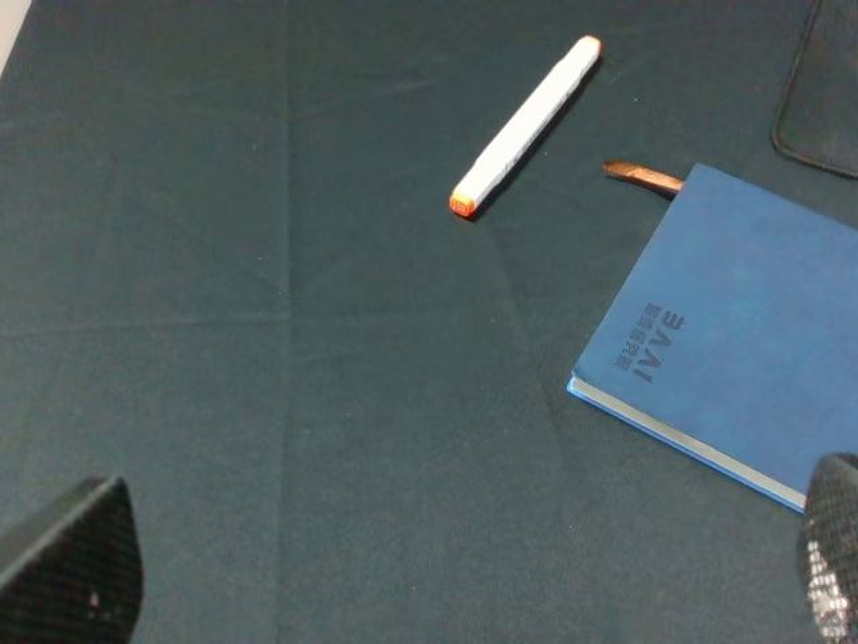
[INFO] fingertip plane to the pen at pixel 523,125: 37 centimetres
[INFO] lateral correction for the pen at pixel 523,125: right
